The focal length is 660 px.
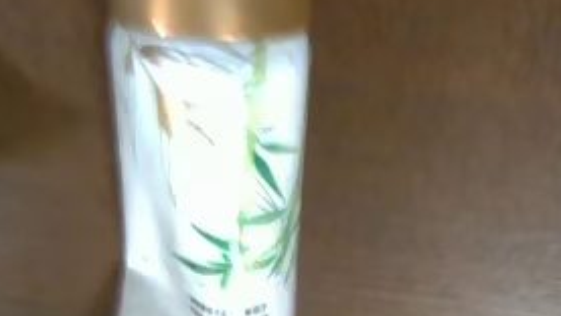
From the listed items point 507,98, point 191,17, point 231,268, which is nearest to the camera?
point 191,17

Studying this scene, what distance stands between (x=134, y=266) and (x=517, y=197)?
12.0 cm

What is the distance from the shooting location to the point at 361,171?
203 mm

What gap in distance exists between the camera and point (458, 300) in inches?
8.28

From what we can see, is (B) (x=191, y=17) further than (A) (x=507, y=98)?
No

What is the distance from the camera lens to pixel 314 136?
201 mm

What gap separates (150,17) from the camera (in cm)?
14.6

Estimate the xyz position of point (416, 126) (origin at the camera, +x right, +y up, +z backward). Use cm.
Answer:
(4.1, 0.9, -19.8)

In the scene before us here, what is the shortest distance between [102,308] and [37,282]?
0.02 meters

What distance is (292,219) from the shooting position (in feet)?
0.57

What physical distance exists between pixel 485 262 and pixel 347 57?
0.08 meters

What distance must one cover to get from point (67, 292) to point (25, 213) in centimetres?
3.0

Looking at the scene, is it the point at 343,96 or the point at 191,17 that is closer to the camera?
the point at 191,17

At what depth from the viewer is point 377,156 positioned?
0.20 m

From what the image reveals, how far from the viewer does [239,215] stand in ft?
0.54

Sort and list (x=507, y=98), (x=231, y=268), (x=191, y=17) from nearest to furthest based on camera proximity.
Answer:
(x=191, y=17), (x=231, y=268), (x=507, y=98)

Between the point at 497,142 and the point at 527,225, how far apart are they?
0.03 metres

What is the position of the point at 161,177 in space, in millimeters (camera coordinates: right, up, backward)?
(-29, -5, -165)

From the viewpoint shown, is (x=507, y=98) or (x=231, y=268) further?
(x=507, y=98)

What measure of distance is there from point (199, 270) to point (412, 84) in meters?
0.08

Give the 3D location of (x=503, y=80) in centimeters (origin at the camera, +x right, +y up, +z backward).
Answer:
(6.6, 2.3, -19.3)

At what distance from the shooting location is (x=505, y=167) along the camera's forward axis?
19.9 centimetres

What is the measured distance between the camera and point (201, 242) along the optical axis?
16.7cm
